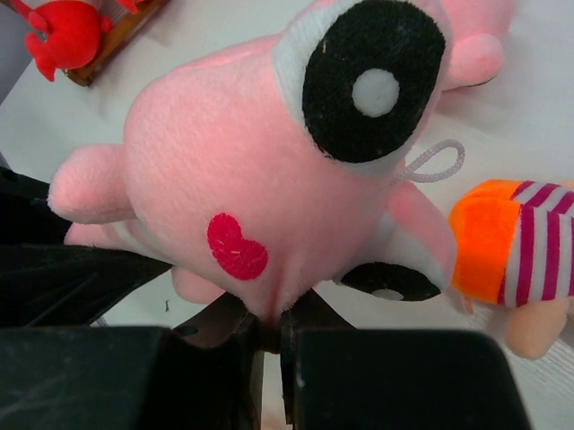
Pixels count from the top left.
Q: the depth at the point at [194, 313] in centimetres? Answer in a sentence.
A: Seen from the camera, the point at [194, 313] lies at a depth of 35.5 centimeters.
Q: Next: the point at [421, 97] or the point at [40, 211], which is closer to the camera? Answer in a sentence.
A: Measured from the camera, the closer of the point at [421, 97] and the point at [40, 211] is the point at [421, 97].
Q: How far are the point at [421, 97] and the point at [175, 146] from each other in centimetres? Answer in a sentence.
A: Measured point to point, the point at [421, 97] and the point at [175, 146] are 5.7 centimeters apart.
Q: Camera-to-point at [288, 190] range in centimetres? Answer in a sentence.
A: From the viewpoint of this photo, the point at [288, 190] is 8.3 centimeters away.
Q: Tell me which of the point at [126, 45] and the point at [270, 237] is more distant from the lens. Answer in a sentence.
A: Of the point at [126, 45] and the point at [270, 237], the one farther from the camera is the point at [126, 45].
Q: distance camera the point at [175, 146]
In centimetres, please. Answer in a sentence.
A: From the lens, the point at [175, 146] is about 8.6 centimeters away.
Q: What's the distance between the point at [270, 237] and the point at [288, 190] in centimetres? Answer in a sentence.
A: A straight line from the point at [270, 237] to the point at [288, 190] would be 1.3 centimeters long.
